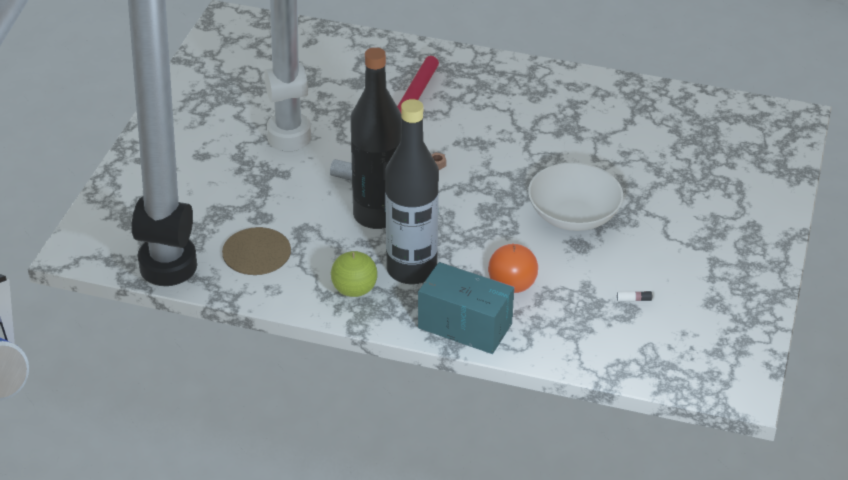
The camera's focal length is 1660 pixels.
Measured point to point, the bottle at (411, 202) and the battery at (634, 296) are 0.4 m apart.
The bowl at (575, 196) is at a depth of 2.6 m.
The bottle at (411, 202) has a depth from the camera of 2.3 m.
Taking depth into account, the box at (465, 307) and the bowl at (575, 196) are 0.4 m apart.
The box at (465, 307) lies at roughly 2.3 m from the camera.
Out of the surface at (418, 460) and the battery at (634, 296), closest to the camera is the battery at (634, 296).
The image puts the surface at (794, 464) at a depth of 3.4 m.
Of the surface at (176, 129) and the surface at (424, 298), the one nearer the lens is the surface at (424, 298).
